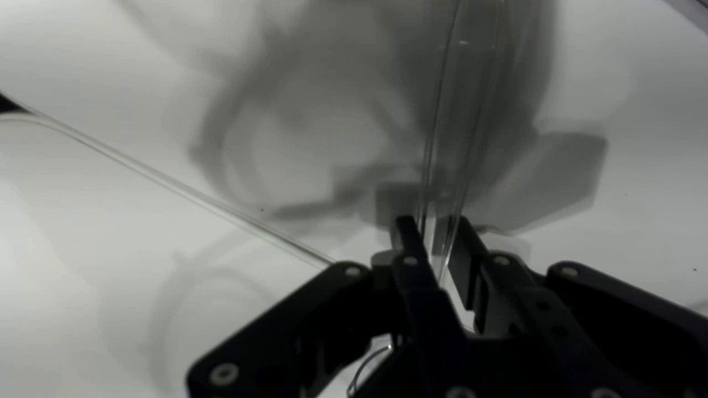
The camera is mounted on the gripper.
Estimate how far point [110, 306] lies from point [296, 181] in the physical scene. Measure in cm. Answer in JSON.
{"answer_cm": 12.6}
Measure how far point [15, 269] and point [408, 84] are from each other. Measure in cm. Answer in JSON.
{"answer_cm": 21.3}
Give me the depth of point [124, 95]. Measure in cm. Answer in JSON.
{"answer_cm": 16.3}
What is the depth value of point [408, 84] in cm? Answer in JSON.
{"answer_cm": 15.3}
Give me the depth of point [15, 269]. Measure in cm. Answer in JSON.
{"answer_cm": 20.5}
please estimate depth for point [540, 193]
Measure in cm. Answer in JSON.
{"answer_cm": 16.7}
